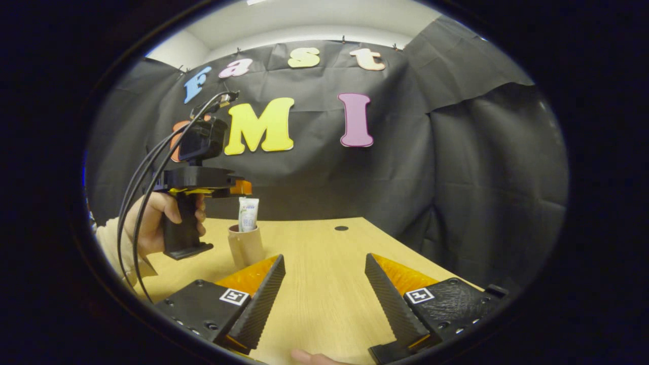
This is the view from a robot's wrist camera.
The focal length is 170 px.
1. Is the spot at pixel (x=396, y=145) or the cup seen at (x=245, y=247) the nearer one?
the cup seen at (x=245, y=247)
2. Could you estimate how far the spot at pixel (x=334, y=140) is from the camera in mm? Roughly is fine.
693 millimeters
3. What depth would a depth sensor at the camera report for the spot at pixel (x=289, y=270) in mm? Roughly is fine.
288 millimeters
4. How long would a straight line from the spot at pixel (x=396, y=145) to the cup seen at (x=245, y=247) be in mm? Roughly is fine.
764 millimeters
5. Let me know the depth of the spot at pixel (x=298, y=80). Give it in mm. Roughly is fine.
702 millimeters
6. What depth would a depth sensor at the camera report for the spot at pixel (x=350, y=187) in mm? Roughly is fine.
728 millimeters
